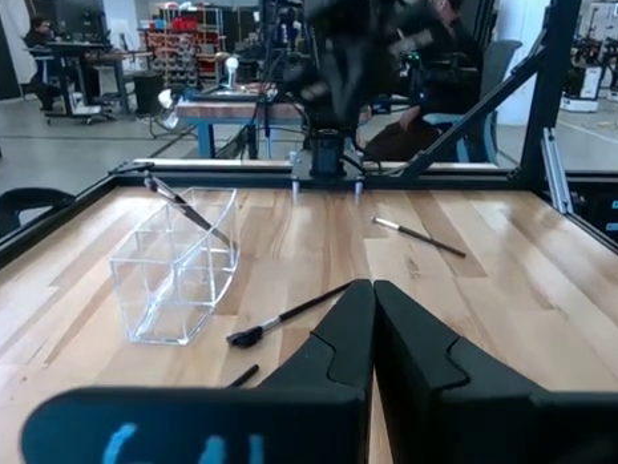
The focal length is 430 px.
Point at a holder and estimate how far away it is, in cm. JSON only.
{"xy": [186, 253], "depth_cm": 45.4}
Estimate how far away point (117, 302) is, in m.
0.412
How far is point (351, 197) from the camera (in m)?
0.705
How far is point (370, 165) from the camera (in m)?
0.807
